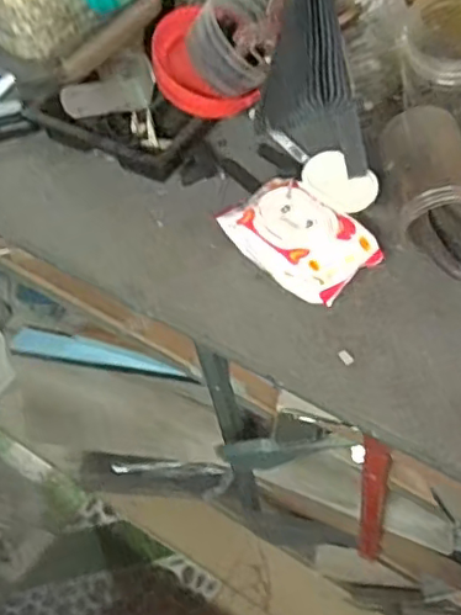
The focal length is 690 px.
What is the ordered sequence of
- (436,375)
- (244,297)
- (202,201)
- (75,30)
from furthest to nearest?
1. (75,30)
2. (202,201)
3. (244,297)
4. (436,375)

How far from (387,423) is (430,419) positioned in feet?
0.130

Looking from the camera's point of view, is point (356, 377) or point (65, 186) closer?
point (356, 377)

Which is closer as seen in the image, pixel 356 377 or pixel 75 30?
pixel 356 377

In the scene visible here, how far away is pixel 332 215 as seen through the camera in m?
0.720

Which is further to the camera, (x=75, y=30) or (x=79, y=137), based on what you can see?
(x=75, y=30)

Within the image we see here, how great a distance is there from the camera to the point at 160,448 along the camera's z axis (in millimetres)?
1331

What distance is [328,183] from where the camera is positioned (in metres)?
0.742

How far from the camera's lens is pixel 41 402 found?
4.716ft

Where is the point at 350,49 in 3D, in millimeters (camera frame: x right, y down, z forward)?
(140, -298, 812)

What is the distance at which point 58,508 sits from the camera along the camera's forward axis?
1.699 metres

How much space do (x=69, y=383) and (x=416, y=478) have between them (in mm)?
776

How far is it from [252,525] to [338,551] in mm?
177

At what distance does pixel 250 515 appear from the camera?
1.317 metres

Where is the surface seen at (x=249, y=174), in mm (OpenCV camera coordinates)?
(23, -156, 823)

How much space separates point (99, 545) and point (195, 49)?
1228mm

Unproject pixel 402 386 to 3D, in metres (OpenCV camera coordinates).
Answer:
(0.164, 0.076, 0.646)

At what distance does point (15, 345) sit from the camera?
4.470ft

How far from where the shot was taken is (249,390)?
928 mm

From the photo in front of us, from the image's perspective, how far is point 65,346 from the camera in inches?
51.74

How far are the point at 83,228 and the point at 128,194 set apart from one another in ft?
0.237

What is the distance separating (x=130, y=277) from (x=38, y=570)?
44.66 inches

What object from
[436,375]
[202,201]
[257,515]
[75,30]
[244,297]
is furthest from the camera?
[257,515]
